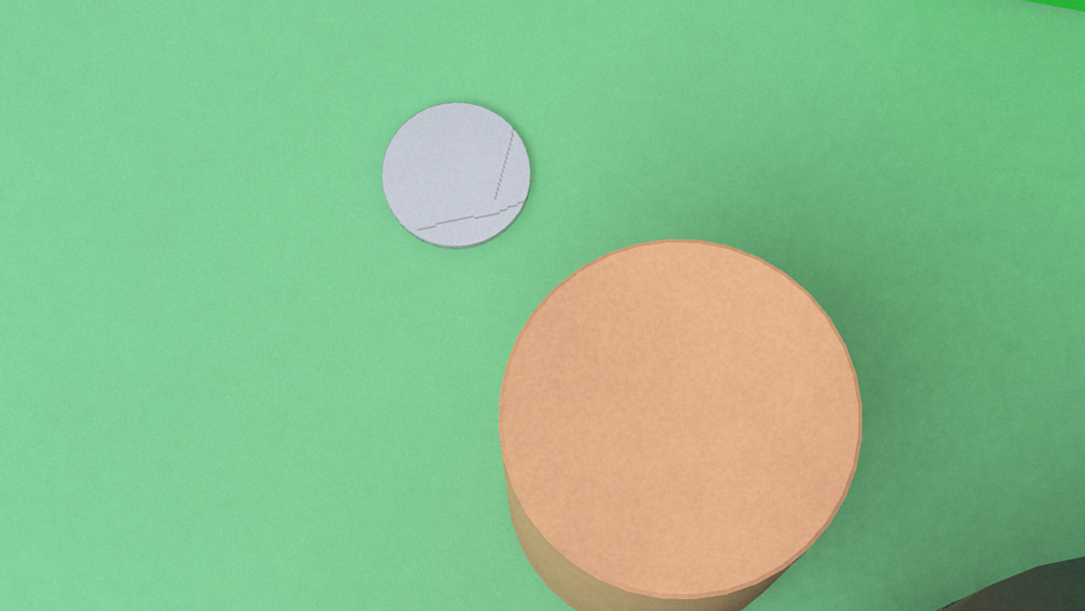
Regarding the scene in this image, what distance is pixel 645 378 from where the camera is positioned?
318mm

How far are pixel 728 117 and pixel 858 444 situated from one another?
0.318 feet

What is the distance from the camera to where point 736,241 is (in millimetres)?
394

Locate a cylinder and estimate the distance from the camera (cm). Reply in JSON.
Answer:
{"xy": [676, 428], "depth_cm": 31.6}

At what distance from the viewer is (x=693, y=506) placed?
31.4 cm

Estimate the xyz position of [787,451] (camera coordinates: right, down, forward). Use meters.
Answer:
(0.033, 0.019, 0.316)

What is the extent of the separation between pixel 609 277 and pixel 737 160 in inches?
3.24

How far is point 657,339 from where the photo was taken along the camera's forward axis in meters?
0.32

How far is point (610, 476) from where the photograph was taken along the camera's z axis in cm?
31.5

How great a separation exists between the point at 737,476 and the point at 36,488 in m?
0.13

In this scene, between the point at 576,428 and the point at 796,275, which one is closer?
the point at 576,428

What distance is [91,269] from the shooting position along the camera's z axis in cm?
39.3

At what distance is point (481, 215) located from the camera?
1.289 ft

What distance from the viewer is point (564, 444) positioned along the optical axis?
0.32 meters

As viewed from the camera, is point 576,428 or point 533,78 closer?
point 576,428

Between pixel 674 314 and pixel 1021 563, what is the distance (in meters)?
0.10

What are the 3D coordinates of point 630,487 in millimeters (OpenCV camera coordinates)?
(12, 24, 315)

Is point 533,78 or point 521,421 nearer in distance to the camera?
point 521,421
